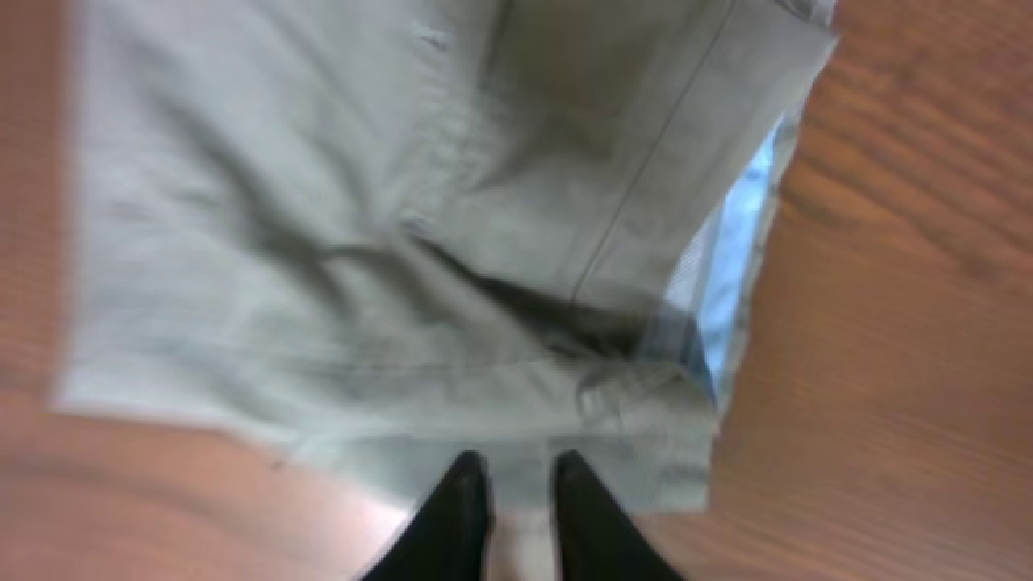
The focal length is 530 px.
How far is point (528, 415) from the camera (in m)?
0.220
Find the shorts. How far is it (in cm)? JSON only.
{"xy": [404, 242], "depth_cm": 21.4}
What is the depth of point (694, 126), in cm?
19.1
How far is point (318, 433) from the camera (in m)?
0.219
